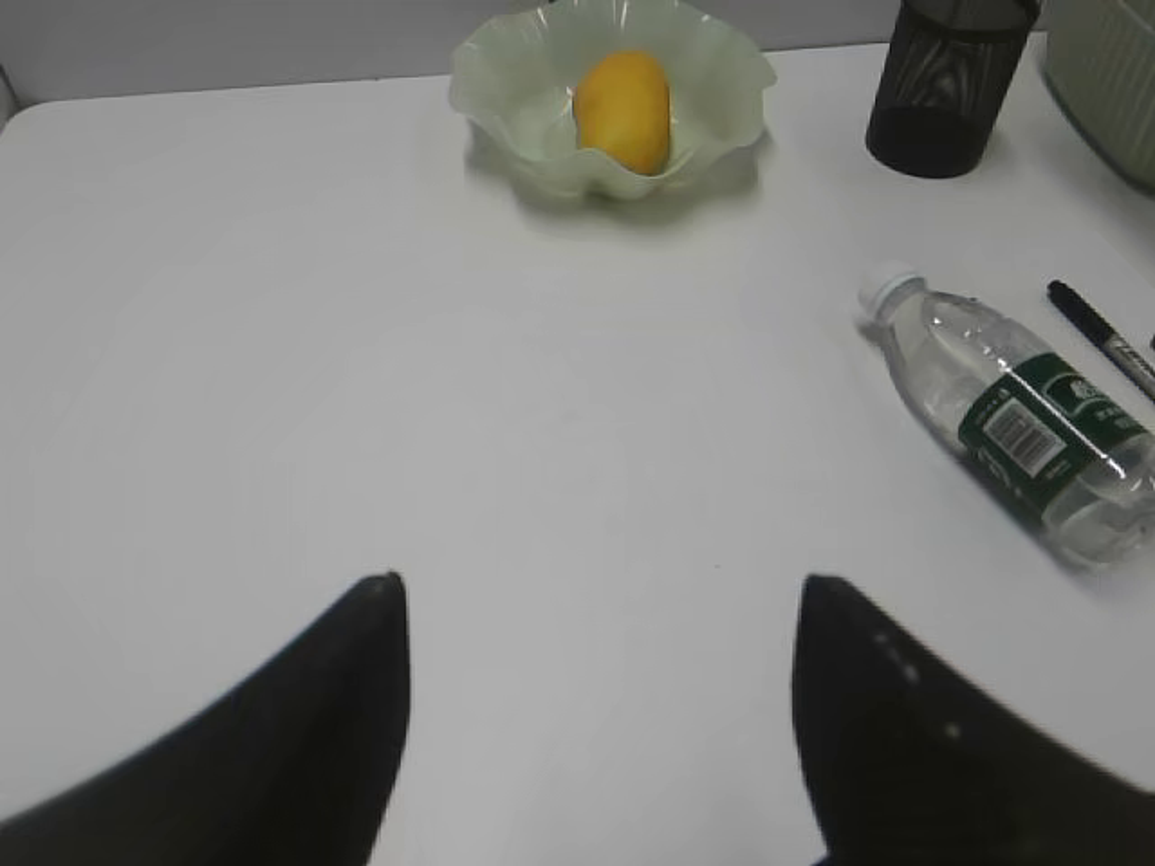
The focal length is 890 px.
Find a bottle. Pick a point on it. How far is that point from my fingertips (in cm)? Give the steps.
Where the fingertips would meet: pixel (598, 663), depth ≈ 12.0 cm
Bottle: pixel (1069, 459), depth ≈ 38.2 cm
Forward = object depth - fingertip depth = 38.2 - 12.0 = 26.2 cm
Right of the fingertips ≈ 20.7 cm
Down from the fingertips ≈ -1.1 cm
Distance = √(forward² + right² + down²) = √(26.2² + 20.7² + (-1.1)²) = 33.4 cm
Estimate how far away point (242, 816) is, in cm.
6.8
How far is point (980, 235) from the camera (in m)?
0.55
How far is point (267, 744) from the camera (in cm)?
7.8
